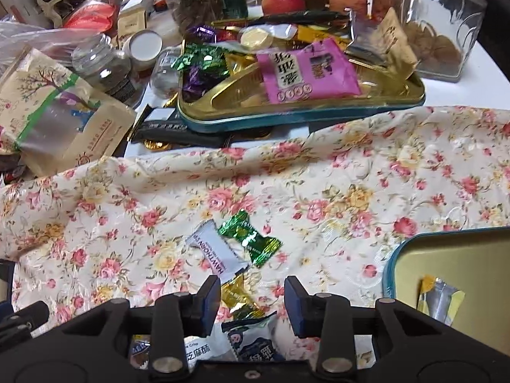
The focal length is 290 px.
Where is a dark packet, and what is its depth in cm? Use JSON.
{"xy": [254, 340], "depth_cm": 21.8}
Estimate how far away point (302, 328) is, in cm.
9.2
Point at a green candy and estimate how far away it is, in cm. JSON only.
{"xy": [248, 236], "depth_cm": 27.0}
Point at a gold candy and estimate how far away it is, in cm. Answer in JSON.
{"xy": [237, 298], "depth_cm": 24.3}
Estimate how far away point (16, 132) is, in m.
0.260
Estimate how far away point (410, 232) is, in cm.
25.7
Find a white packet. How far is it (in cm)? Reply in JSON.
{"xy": [214, 254], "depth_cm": 26.7}
